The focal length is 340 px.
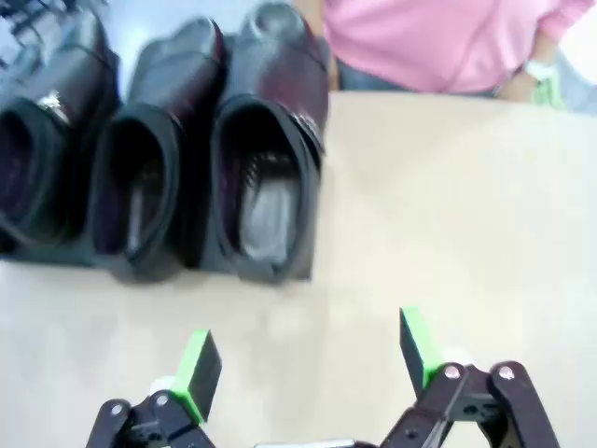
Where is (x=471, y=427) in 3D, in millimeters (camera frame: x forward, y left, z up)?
(309, -199, -228)

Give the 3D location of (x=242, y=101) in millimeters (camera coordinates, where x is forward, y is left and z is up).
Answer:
(246, 43, 99)

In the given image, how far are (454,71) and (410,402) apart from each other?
1.359ft

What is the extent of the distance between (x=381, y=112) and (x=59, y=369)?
522mm

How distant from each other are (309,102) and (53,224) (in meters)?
0.260

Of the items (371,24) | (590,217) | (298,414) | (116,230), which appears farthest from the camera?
(590,217)

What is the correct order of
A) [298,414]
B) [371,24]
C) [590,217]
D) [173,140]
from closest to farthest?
1. [173,140]
2. [298,414]
3. [371,24]
4. [590,217]

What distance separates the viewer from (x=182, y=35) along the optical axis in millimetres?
297

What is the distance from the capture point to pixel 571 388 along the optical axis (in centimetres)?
31.5

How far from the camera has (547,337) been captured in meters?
0.336

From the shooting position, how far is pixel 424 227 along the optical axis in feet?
1.223

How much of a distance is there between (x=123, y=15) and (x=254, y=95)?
186.9 cm

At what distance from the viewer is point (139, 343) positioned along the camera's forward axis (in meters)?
0.330

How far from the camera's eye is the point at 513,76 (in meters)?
0.398

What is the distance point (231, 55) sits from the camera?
299mm

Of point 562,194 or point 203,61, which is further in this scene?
point 562,194

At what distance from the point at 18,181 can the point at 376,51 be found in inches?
16.59

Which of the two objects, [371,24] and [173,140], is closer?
[173,140]

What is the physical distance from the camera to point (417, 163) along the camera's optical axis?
0.395 metres

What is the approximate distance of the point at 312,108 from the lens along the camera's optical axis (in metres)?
0.294

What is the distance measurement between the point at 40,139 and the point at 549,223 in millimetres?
587

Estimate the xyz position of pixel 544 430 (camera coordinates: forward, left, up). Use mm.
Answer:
(65, -69, -57)

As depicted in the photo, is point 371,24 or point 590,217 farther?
point 590,217
